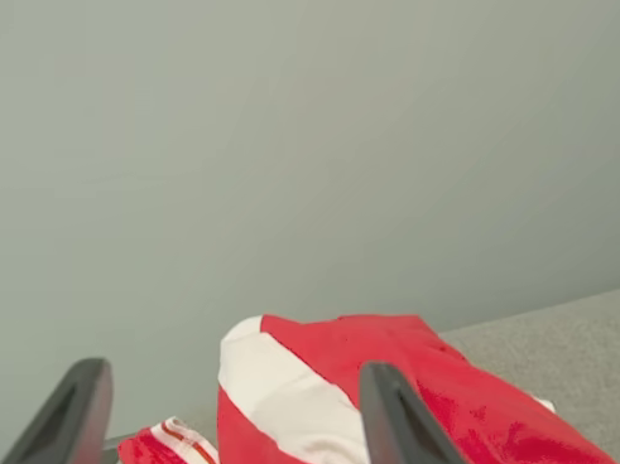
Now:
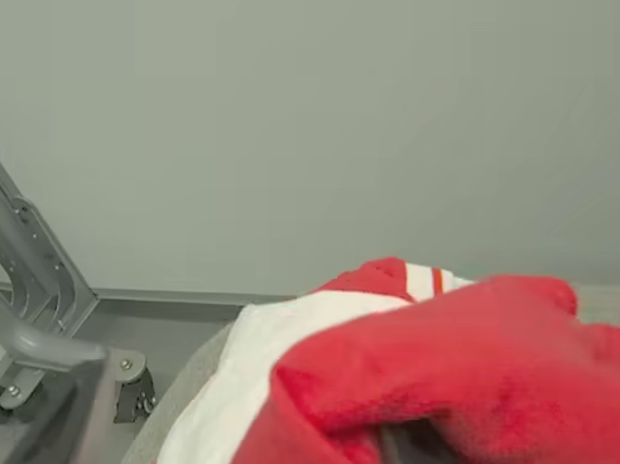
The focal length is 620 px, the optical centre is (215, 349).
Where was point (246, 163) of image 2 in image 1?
[107, 327]
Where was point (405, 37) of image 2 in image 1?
[199, 216]
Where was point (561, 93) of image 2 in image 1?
[316, 230]
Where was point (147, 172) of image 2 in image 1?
[26, 353]
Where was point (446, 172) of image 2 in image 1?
[259, 299]
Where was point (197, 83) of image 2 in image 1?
[53, 277]
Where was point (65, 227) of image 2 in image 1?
out of view
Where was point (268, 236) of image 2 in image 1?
[140, 380]
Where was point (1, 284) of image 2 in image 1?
out of view
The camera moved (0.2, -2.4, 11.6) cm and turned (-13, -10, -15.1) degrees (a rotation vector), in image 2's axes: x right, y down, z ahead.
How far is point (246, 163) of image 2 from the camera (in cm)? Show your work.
In image 1: (107, 327)
Lens distortion: small
With the camera's turn undone = (107, 327) rotated by (13, 10, 15.1) degrees = (242, 171)
Parallax in y = 171 - 163 = 8 px, too small to triangulate
Estimated depth: about 59.9 cm
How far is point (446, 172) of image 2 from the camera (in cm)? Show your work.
In image 1: (259, 299)
Lens distortion: small
With the camera's turn undone = (259, 299) rotated by (13, 10, 15.1) degrees = (406, 179)
Parallax in x = 406 - 446 = -40 px
Pixels from centre = 406 - 215 = 191 px
Depth = (focal length * move right - pixels from centre * move ahead) / parallax = (620 * 0.2 - 191 * 11.6) / (-40) = (124 - 2215.6) / (-40) = -2091.6 / (-40) = 52.3 cm
